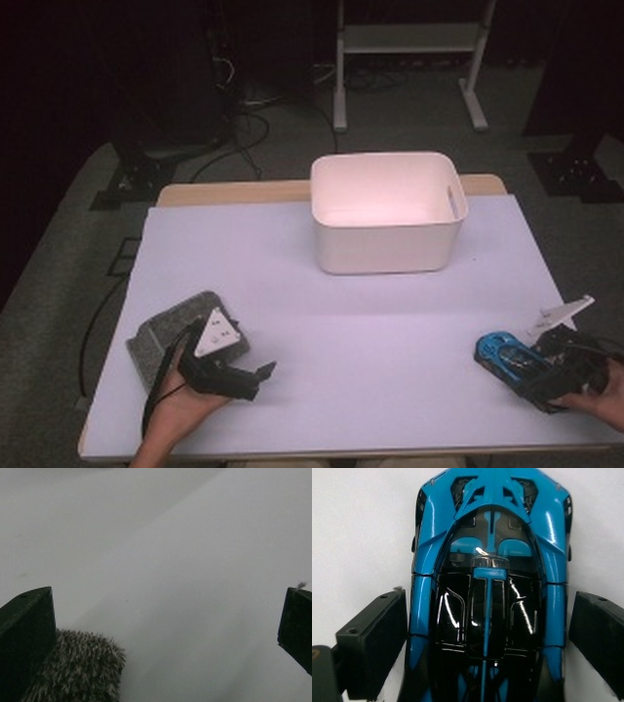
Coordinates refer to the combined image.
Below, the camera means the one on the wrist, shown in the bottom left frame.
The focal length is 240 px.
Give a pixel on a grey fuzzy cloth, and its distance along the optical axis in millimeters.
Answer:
(76, 669), 109 millimeters

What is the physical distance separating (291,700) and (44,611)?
0.416 ft

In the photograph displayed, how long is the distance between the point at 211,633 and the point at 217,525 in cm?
9.5

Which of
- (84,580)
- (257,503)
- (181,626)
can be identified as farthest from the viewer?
(257,503)

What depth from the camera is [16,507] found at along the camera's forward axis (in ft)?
0.722

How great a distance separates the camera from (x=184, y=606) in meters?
0.159

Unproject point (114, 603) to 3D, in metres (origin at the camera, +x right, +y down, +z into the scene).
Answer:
(-0.028, 0.013, 0.160)

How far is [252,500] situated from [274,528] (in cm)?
3.8

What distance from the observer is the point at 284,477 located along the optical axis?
235 mm

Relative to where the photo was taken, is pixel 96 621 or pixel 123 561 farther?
pixel 123 561

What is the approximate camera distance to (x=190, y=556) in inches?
7.17

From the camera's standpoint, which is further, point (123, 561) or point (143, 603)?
point (123, 561)

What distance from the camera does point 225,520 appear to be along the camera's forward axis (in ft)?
0.668

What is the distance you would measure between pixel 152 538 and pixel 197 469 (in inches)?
4.22

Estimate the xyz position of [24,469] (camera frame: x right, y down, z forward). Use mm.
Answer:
(-144, -126, 255)

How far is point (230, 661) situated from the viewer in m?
0.139

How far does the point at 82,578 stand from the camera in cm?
17.3

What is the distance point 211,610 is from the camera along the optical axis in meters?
0.157
